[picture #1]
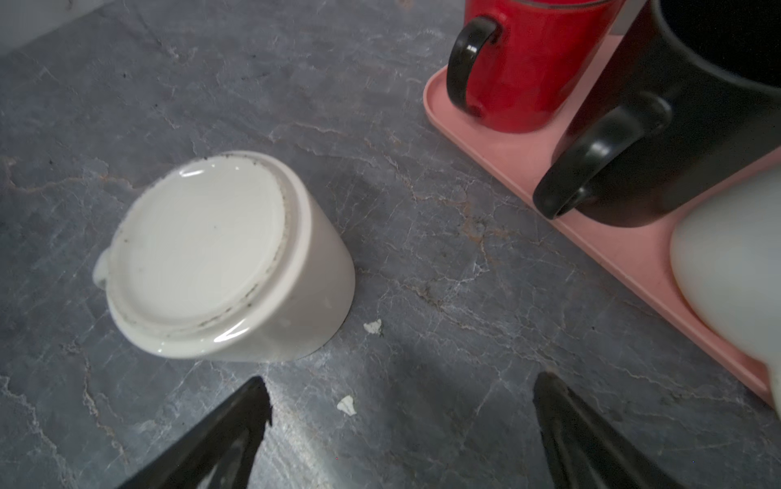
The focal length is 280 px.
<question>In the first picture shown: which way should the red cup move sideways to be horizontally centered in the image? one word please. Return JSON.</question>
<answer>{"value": "left"}</answer>
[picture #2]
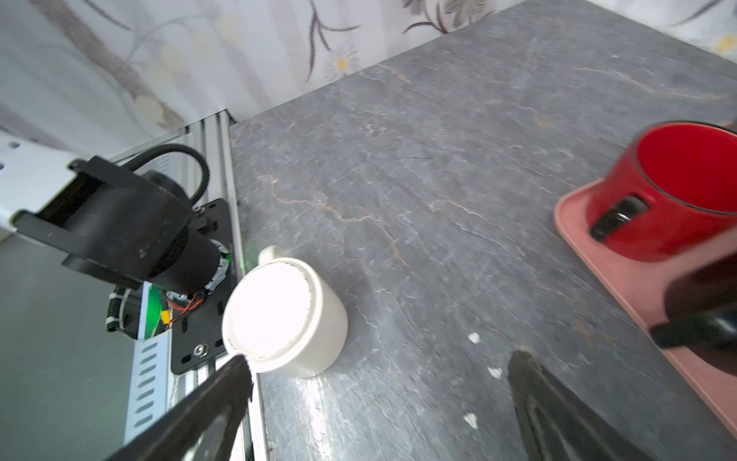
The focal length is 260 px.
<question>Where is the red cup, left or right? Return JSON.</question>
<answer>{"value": "right"}</answer>
